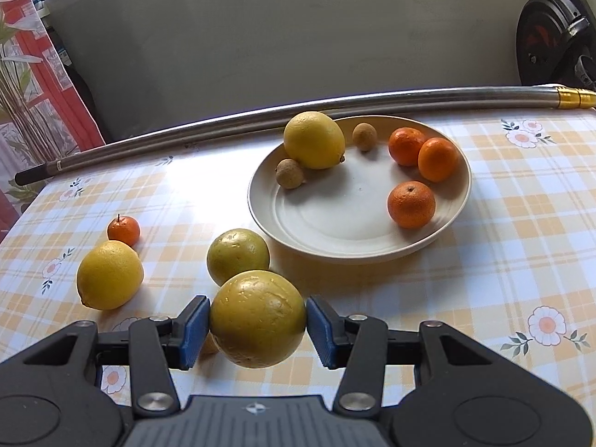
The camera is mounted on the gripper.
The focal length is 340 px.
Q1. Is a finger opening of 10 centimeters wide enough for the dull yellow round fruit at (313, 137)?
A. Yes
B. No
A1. A

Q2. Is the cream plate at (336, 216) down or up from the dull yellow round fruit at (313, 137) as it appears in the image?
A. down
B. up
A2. A

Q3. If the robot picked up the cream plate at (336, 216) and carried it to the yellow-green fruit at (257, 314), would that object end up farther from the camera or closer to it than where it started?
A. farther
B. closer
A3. B

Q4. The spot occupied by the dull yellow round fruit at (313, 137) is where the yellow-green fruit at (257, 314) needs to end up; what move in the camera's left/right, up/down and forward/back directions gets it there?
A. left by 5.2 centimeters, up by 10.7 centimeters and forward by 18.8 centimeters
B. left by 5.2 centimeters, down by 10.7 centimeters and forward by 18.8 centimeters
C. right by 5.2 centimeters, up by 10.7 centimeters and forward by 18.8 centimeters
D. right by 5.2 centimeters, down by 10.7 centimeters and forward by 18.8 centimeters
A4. C

